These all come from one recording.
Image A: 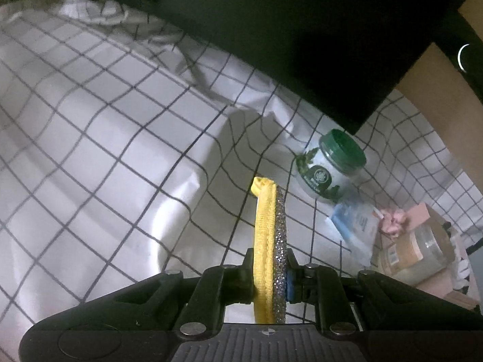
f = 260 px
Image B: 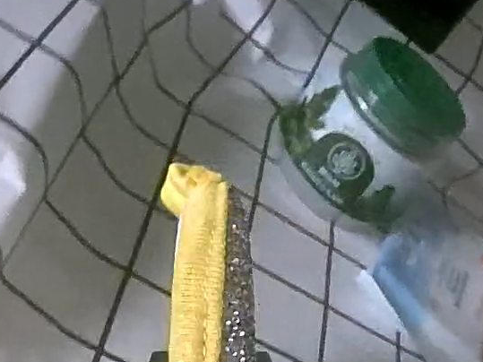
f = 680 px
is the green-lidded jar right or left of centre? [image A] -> right
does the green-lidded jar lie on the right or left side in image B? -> right
